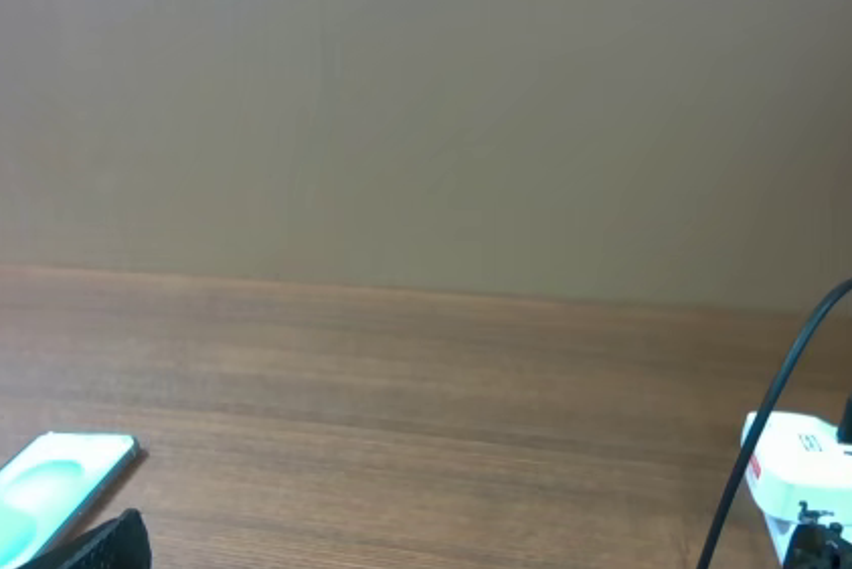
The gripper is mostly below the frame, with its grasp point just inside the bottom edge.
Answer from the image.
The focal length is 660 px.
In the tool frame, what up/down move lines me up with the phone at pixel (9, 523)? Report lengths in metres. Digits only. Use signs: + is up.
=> -0.174
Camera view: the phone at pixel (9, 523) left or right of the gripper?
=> left
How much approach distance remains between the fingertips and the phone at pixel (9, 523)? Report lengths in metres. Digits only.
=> 0.194
